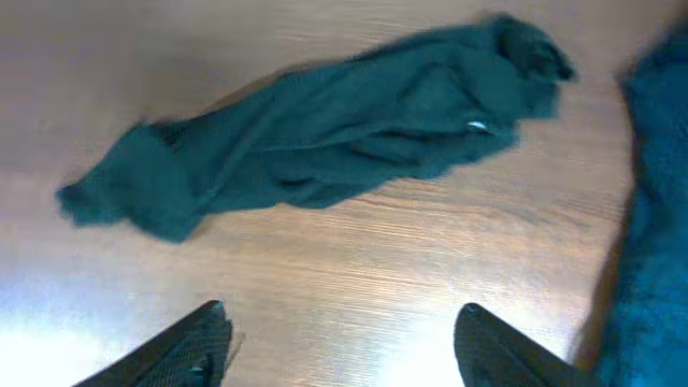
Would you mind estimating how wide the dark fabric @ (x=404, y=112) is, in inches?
about 5.4 inches
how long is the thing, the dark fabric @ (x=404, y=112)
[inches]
about 20.0 inches
